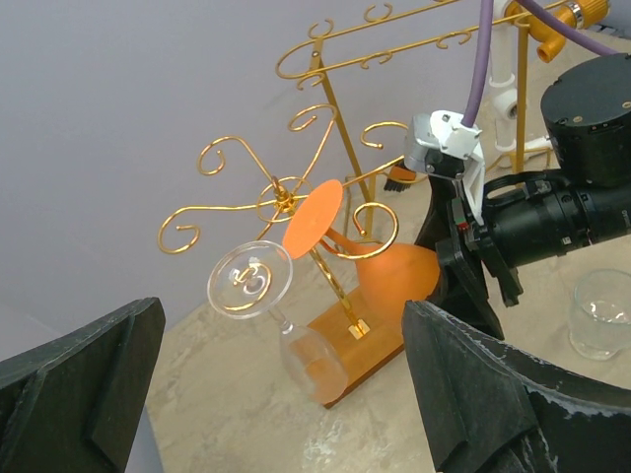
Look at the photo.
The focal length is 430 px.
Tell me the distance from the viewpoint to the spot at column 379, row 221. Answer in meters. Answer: 0.765
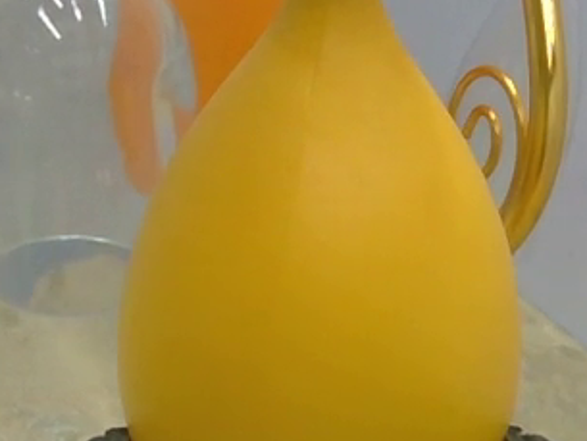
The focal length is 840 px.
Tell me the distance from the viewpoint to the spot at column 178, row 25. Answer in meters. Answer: 0.235
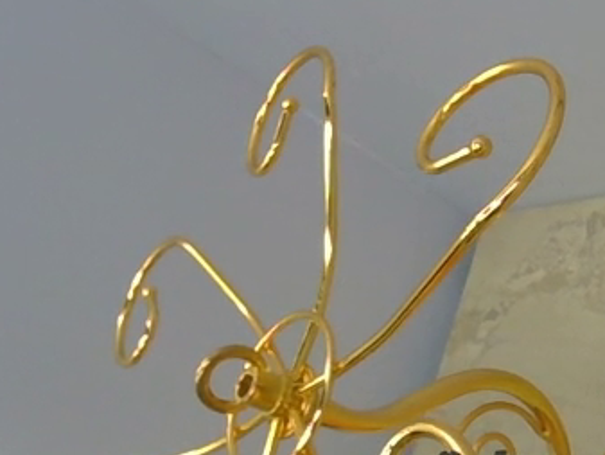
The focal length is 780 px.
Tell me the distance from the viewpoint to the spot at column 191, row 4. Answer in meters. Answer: 0.632
